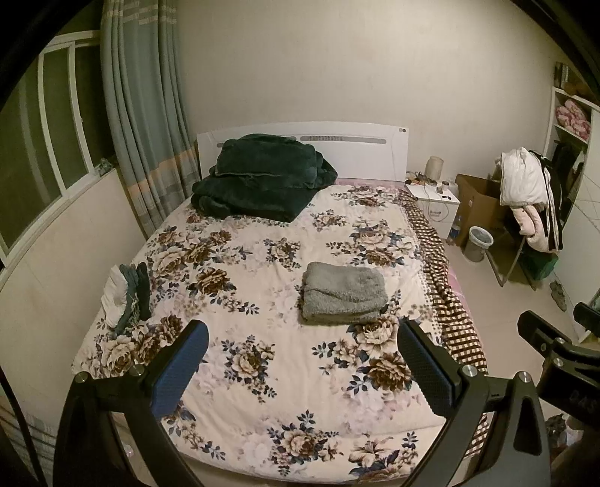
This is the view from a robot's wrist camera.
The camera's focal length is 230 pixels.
| point (149, 90) camera range (feet) | 3.8 |
| camera-nearest of point (469, 354) and point (330, 201) | point (469, 354) |
| point (373, 107) observed depth (feet) | 5.3 |
| more distant of point (132, 296) / point (393, 211) | point (393, 211) |
| dist point (132, 296) to point (373, 107) (feet) | 7.1 |
| point (320, 159) z-depth (feet) | 5.9 |
